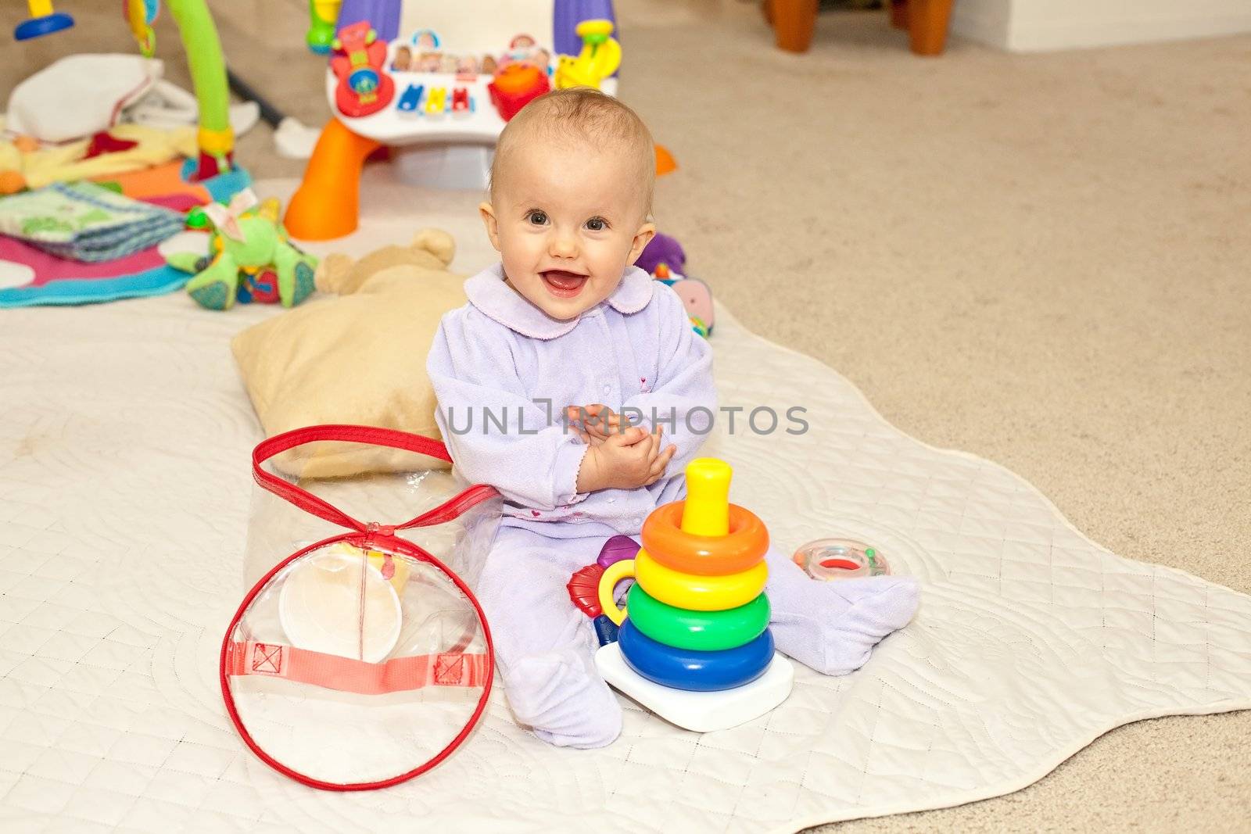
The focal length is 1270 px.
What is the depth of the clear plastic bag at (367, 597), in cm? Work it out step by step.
Edges: (356, 425), (356, 792)
Actual size ≈ 29.1 cm
Apparent size = 792 − 425 = 367 px
Depth = focal length × actual size ÷ apparent size = 1270 × 29.1 ÷ 367 = 100.7 cm
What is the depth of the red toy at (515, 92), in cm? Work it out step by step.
Edges: (493, 105), (541, 69)
Actual size ≈ 9.0 cm
Apparent size = √((541 − 493)² + (105 − 69)²) = 60 px
Depth = focal length × actual size ÷ apparent size = 1270 × 9.0 ÷ 60 = 190.5 cm
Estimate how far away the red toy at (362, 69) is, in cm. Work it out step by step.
Edges: (351, 24), (368, 116)
Actual size ≈ 14.3 cm
Apparent size = √((368 − 351)² + (116 − 24)²) = 94 px
Depth = focal length × actual size ÷ apparent size = 1270 × 14.3 ÷ 94 = 193.2 cm
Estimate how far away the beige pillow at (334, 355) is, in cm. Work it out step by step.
Edges: (343, 255), (343, 478)
Actual size ≈ 24.0 cm
Apparent size = 478 − 255 = 223 px
Depth = focal length × actual size ÷ apparent size = 1270 × 24.0 ÷ 223 = 136.7 cm
